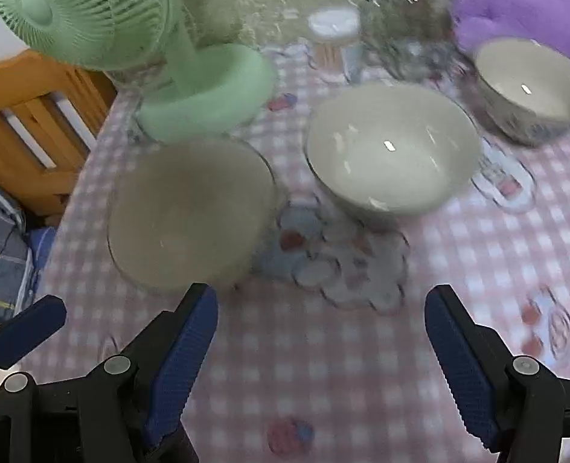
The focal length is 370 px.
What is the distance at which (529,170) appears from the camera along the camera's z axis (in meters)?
0.286

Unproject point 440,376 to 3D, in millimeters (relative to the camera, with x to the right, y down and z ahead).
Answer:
(102, 101, 223)

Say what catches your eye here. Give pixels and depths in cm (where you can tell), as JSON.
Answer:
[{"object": "glass jar", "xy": [411, 4]}, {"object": "small white-lidded container", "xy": [336, 40], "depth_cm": 34.2}, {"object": "purple cushion", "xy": [534, 17], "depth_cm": 29.1}]

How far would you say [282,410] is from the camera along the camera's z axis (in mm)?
234

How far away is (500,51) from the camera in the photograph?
0.938 ft

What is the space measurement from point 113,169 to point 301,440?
0.335 meters

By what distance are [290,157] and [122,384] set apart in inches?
11.55

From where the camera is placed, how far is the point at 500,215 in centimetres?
27.2

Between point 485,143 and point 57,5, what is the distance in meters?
0.390

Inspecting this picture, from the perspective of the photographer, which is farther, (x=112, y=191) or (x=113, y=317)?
(x=112, y=191)

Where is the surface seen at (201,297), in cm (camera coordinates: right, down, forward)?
(-2.5, 2.0, 10.9)

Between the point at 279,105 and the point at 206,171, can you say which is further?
the point at 279,105

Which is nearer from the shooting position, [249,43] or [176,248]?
[176,248]

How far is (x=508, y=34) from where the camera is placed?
0.314 metres

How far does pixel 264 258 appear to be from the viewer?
297 millimetres

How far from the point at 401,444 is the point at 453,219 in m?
0.179

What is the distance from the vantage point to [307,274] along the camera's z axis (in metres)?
0.283

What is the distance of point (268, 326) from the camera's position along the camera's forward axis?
0.878 ft
